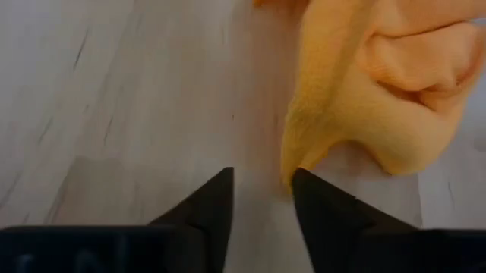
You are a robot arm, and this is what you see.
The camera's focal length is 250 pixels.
Measured along the approach axis, the fingertips are short of the orange microfiber towel at (392, 54) by 4 centimetres.
The sideways correction needed to align the end effector with the orange microfiber towel at (392, 54) is 7 centimetres right.
